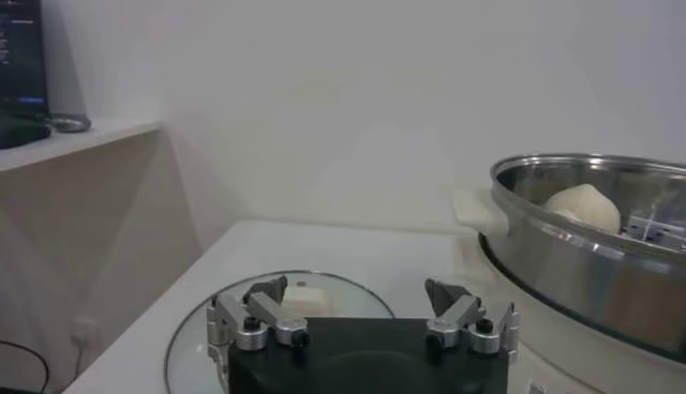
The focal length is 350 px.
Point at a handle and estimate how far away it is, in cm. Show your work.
Position in the image: (479, 215)
Edge pixels: (455, 212), (504, 212)
Apparent size = 504 - 455 = 49 px
Physical size ≈ 4.2 cm
Distance from the camera = focal length · physical size / apparent size = 350 · 4.2 / 49 = 30.0 cm
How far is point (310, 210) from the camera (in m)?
0.751
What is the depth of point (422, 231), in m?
0.725
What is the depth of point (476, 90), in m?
0.622
